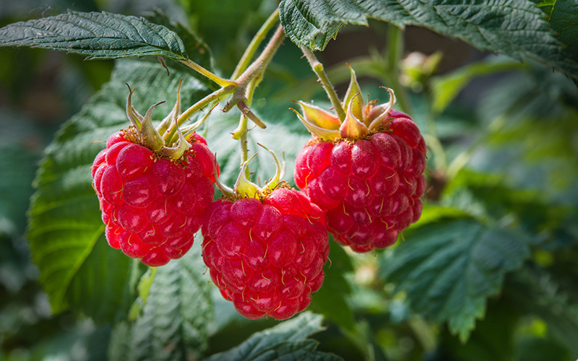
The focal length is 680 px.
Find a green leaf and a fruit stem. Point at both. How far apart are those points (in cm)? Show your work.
Green leaf: at (77, 201), depth ≈ 13.4 cm
Fruit stem: at (243, 126), depth ≈ 10.9 cm
Offset in the image plane ≈ 3.7 cm
Depth offset = 13.4 - 10.9 = 2.5 cm
Straight-line distance = √(offset in the image plane² + depth offset²) = √(3.7² + 2.5²) = 4.5 cm
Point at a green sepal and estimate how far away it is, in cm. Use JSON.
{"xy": [355, 99], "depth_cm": 10.8}
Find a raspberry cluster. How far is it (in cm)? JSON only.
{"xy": [272, 214], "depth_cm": 9.9}
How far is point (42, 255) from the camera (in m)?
0.14
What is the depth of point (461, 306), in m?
0.15
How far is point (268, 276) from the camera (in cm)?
9.9
